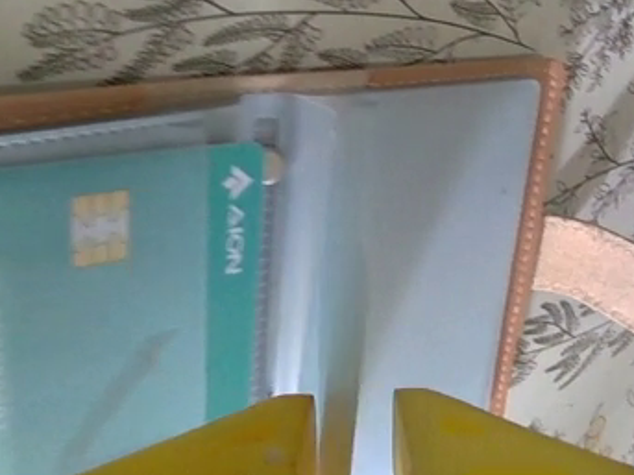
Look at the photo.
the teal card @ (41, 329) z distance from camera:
10.8 centimetres
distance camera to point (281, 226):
13.1 centimetres
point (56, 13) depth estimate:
9.8 centimetres
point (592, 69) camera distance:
17.8 centimetres
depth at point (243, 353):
13.4 centimetres
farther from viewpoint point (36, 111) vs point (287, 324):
Point (287, 324)
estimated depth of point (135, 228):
11.2 centimetres
